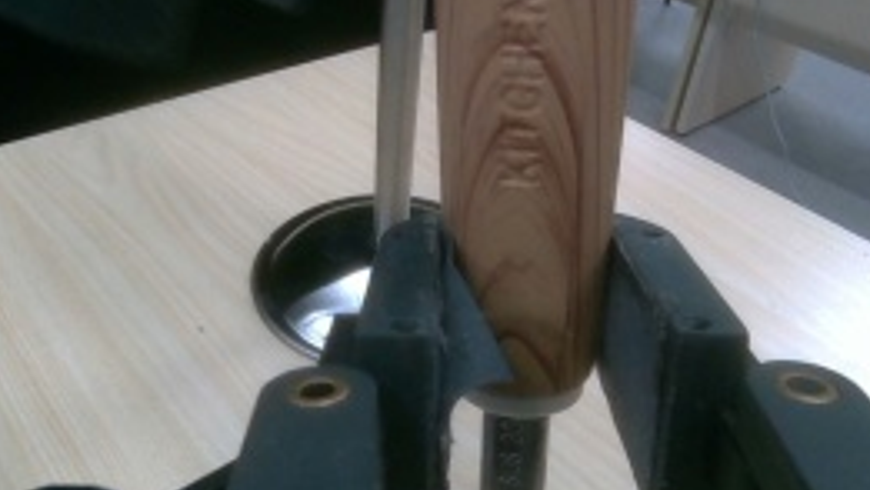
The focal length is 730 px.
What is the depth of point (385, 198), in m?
0.371
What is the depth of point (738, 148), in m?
1.877
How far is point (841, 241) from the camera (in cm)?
47.3
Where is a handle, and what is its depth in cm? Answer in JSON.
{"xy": [535, 78], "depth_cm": 7.3}
